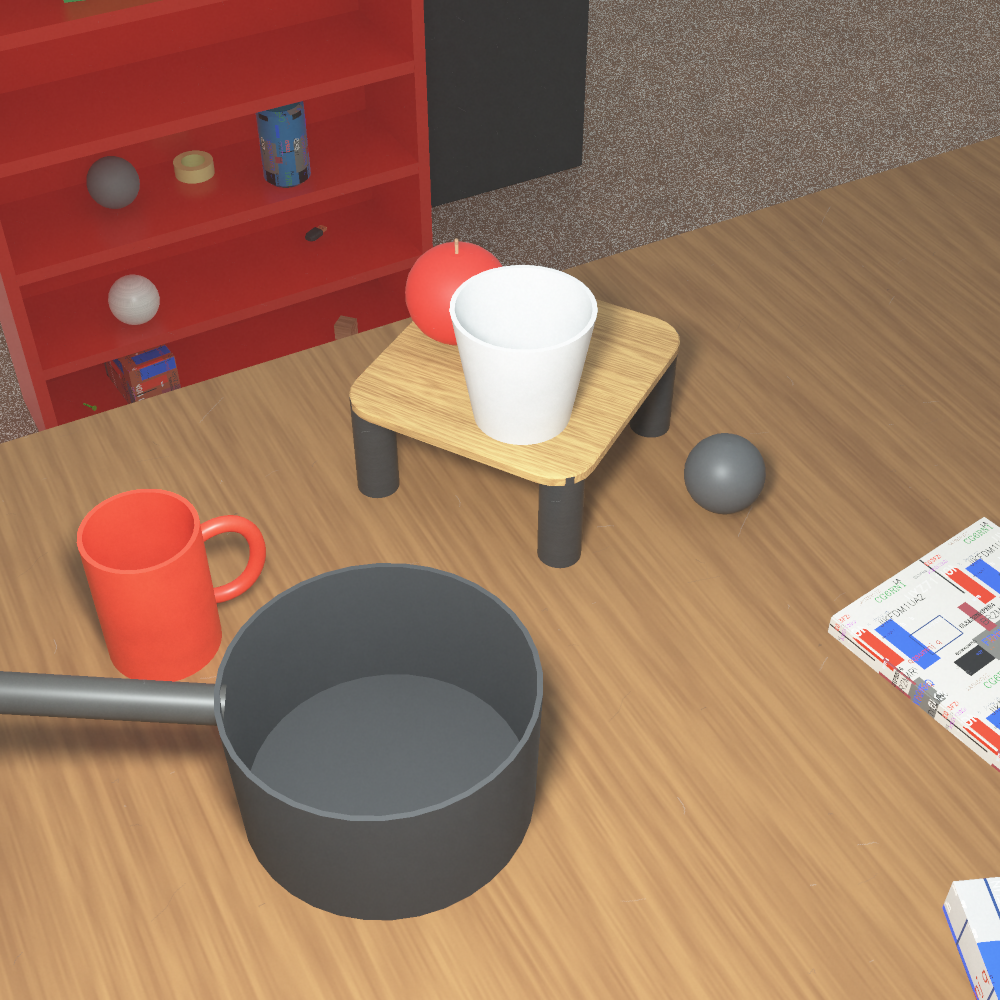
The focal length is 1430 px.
The camera sees the pot seen at (358,734) at a depth of 33 inches.
In this image, the depth of the ball seen at (724,473) is roughly 36 inches.
Comparing the spot at (347,351) with the mug seen at (168,596), the nearer to the camera is the mug seen at (168,596).
A string stretched from the mug seen at (168,596) to the ball seen at (724,473) would measure 14 inches.
The photo places the cup seen at (522,320) at a depth of 36 inches.
In this photo, of the spot at (441,871) and the spot at (466,708), the one closer to the camera is the spot at (441,871).
The spot at (754,32) is more remote from the camera than the spot at (775,496) by 76 inches.
The distance from the camera to the spot at (110,593) is 32 inches.
